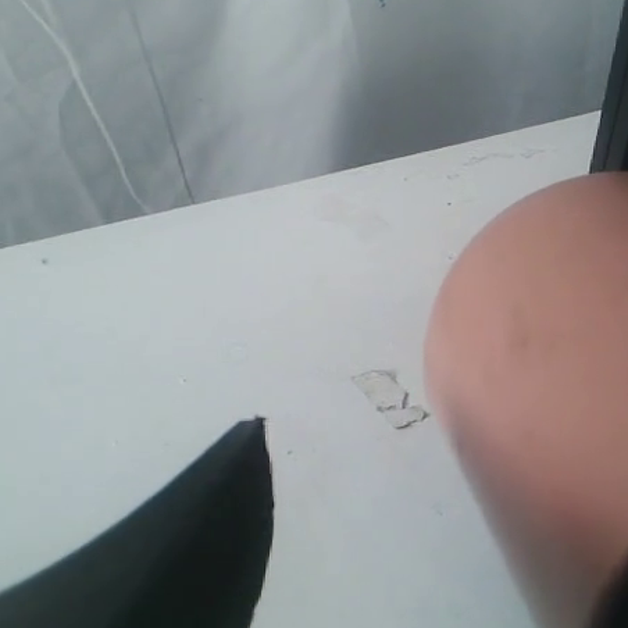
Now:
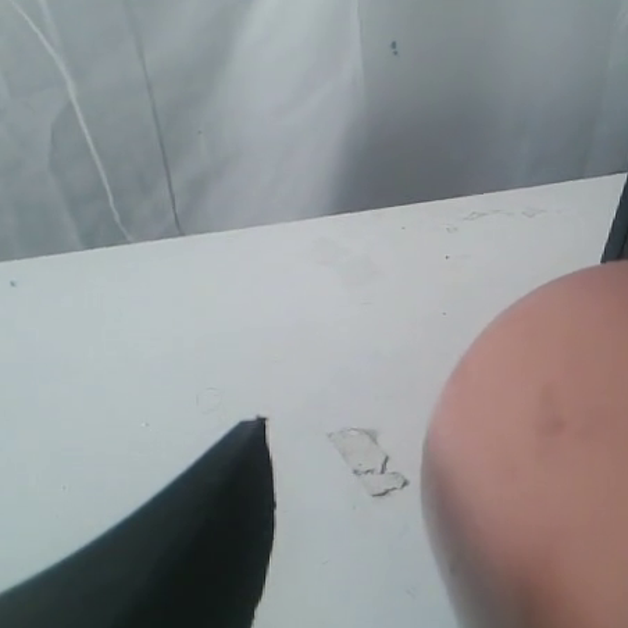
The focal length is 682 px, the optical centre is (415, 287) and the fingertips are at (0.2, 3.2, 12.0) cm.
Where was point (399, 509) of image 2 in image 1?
[421, 438]
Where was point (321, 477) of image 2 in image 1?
[348, 416]
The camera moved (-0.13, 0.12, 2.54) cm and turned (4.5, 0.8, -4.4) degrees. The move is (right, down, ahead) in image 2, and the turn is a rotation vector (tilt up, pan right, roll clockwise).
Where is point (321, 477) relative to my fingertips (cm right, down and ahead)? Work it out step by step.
In image 1: (348, 416)
Lens distortion: small
With the camera's turn undone = (348, 416) rotated by (-4.5, -0.8, 4.4) degrees = (325, 467)
Parallax in y = 467 − 477 = -10 px
Pixels from centre = 467 − 287 = 180 px
Depth = (focal length × move down − pixels from centre × move ahead) ÷ parallax = (682 × 0.12 − 180 × 2.54) ÷ (-10) = (81.84 − 457.2) ÷ (-10) = -375.36 ÷ (-10) = 37.5 cm
Right of the camera = (x − centre x) × depth ÷ focal length = (321 − 415) × 37.5 ÷ 682 = -5.2 cm
Down from the camera = (y − centre y) × depth ÷ focal length = (477 − 287) × 37.5 ÷ 682 = 10.4 cm
From the fingertips = (right, down, depth) − fingertips = (-5.2, 10.4, 37.5) − (0.2, 3.2, 12.0) = (-5.4, 7.2, 25.5) cm
Would the fingertips close on that exact spot? no
